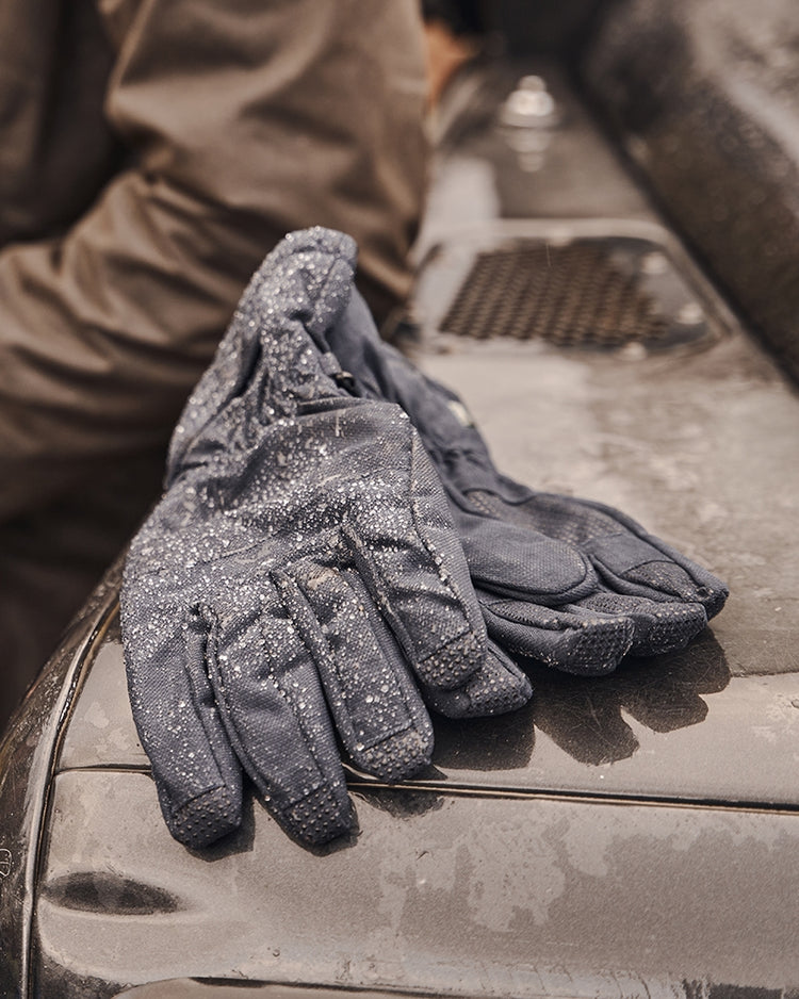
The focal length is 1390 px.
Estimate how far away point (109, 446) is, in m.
0.890
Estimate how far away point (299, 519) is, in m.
0.601
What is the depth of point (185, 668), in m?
0.570
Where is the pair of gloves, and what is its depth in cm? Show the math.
Pixel: (356, 566)
Endpoints: (130, 672), (603, 506)
Size in the image = √((603 - 130)² + (672 - 506)²) = 501 px
Actual size ≈ 21.1 cm
Depth = focal length · actual size / size in the image = 1390 · 21.1 / 501 = 58.5 cm
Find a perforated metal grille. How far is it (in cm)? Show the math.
Pixel: (556, 298)
Endpoints: (458, 292), (658, 305)
Size in the image = √((658 - 458)² + (305 - 292)²) = 200 px
Actual size ≈ 13.9 cm
Depth = focal length · actual size / size in the image = 1390 · 13.9 / 200 = 96.6 cm
